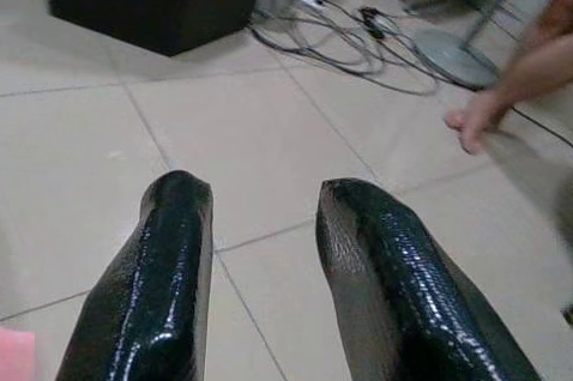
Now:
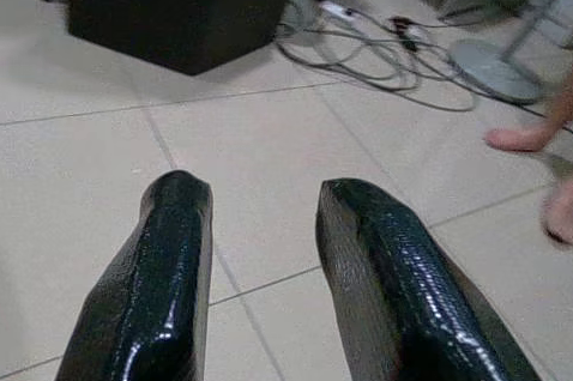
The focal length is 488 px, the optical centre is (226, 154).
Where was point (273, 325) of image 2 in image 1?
[248, 280]
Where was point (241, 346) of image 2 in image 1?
[218, 298]
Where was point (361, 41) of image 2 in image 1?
[331, 28]
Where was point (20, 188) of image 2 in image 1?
[8, 155]
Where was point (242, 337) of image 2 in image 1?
[219, 290]
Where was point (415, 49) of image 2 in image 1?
[381, 37]
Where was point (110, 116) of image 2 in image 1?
[93, 92]
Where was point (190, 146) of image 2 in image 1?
[169, 120]
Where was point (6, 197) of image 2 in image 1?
out of view
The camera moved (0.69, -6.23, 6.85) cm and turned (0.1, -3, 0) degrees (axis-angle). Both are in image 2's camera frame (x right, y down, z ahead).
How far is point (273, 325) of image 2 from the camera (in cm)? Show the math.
Match in image 1: (248, 280)
Lens distortion: small
Without the rotation = (248, 280) rotated by (-0.1, 3, 0) degrees = (274, 281)
Shift in y = 281 - 325 = -44 px
Pixels from centre = 281 - 154 = 127 px
Depth = (focal length * move down - pixels from centre * move ahead) / shift = (488 * (-6.23) - 127 * 6.85) / (-44) = (-3040.24 - 869.95) / (-44) = -3910.19 / (-44) = 88.9 cm
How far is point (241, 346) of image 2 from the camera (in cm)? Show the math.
Match in image 1: (218, 298)
Lens distortion: small
Without the rotation = (218, 298) rotated by (-0.1, 3, 0) degrees = (244, 299)
Shift in y = 299 - 346 = -47 px
Pixels from centre = 299 - 154 = 145 px
Depth = (focal length * move down - pixels from centre * move ahead) / shift = (488 * (-6.23) - 145 * 6.85) / (-47) = (-3040.24 - 993.25) / (-47) = -4033.49 / (-47) = 85.8 cm
